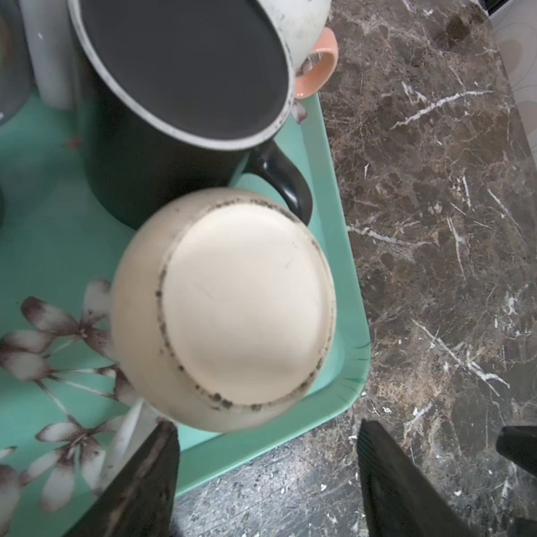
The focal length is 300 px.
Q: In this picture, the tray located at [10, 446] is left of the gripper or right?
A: Left
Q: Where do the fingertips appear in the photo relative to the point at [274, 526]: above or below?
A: Above
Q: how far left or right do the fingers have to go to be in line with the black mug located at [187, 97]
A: Left: 0.026m
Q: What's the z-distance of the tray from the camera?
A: 0.136m
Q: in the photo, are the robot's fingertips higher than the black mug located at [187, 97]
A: No
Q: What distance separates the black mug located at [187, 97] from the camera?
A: 0.101m
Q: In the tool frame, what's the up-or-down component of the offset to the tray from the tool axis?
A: Down: 0.041m
